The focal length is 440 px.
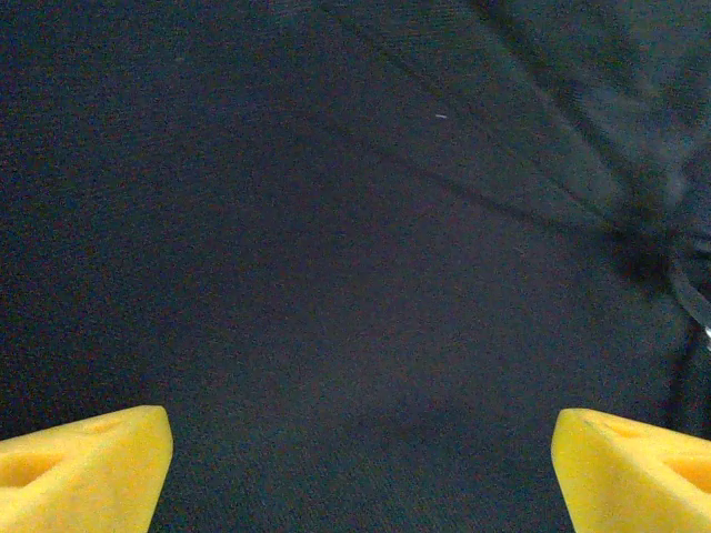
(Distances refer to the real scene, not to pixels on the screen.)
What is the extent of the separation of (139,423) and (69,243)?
6.2 cm

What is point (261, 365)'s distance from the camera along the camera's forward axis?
0.466 ft

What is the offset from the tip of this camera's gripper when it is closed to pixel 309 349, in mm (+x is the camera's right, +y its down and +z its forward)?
(-17, -1, 55)

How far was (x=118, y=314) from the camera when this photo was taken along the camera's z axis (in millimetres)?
123

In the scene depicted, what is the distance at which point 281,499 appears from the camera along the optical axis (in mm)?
145

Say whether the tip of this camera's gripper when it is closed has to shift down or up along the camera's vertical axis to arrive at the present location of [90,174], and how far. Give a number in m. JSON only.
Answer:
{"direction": "up", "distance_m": 0.055}

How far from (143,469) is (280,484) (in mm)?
70

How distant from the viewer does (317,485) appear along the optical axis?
0.495 ft

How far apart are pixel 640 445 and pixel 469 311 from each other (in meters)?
0.11

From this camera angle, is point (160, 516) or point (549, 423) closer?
point (160, 516)

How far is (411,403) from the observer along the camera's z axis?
0.17m

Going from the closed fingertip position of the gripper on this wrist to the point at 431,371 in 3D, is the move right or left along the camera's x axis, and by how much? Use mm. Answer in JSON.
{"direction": "right", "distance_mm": 29}

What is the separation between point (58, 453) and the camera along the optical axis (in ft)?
0.23

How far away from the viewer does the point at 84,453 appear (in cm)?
7.0

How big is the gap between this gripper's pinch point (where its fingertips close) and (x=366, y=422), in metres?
0.07

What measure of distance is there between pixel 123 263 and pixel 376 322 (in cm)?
8.6

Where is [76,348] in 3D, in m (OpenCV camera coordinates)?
(-0.076, 0.022, 0.118)

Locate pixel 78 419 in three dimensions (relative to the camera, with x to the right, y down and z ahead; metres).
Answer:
(-0.075, 0.042, 0.117)

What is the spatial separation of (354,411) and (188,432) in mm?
57

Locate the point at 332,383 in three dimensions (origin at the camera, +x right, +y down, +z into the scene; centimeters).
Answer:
(-0.8, 4.1, 15.4)

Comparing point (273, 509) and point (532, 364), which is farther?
point (532, 364)

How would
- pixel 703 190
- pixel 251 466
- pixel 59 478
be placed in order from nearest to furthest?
pixel 59 478 < pixel 251 466 < pixel 703 190

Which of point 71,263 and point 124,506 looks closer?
point 124,506

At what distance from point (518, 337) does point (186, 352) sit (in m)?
0.14

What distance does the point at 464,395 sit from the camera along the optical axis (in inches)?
7.20

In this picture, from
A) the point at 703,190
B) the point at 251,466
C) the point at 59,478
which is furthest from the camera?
the point at 703,190

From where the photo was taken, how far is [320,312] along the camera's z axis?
0.15 meters
